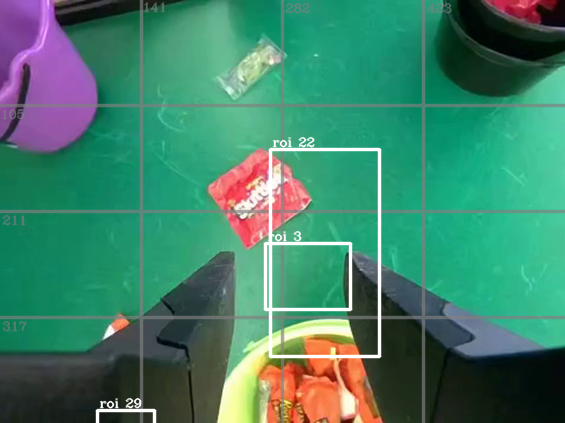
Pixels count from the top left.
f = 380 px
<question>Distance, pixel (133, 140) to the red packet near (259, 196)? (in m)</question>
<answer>0.159 metres</answer>
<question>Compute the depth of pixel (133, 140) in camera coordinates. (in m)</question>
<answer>0.411 metres</answer>
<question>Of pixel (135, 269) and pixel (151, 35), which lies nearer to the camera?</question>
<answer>pixel (135, 269)</answer>
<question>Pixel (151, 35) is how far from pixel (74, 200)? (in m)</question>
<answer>0.211 metres</answer>
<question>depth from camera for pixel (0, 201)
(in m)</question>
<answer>0.409 metres</answer>
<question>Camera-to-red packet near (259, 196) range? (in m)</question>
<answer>0.373 metres</answer>
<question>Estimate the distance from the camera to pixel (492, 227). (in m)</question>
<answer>0.357 metres</answer>
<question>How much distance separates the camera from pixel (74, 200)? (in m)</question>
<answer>0.400 metres</answer>
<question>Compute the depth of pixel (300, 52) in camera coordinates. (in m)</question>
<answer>0.418 metres</answer>
